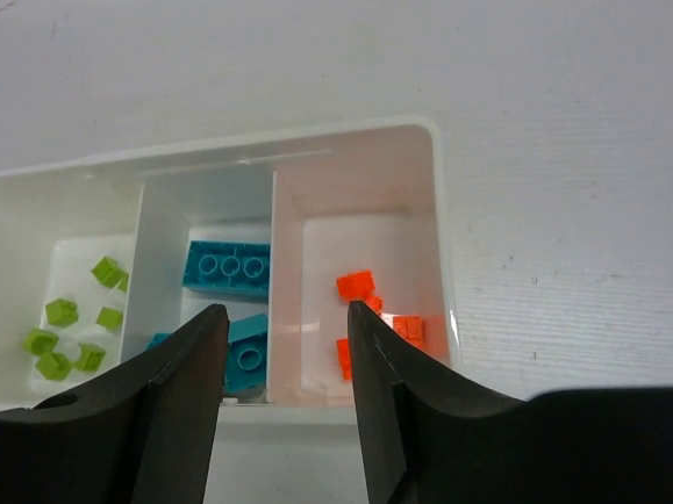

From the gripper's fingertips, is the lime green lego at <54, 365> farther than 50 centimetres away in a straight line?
no
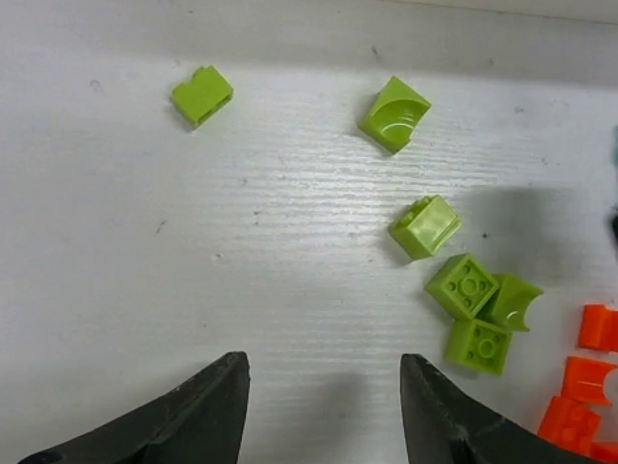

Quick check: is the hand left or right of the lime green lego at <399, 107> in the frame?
left
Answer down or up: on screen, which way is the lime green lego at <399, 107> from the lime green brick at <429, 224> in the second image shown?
up
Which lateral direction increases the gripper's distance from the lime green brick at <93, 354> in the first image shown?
right
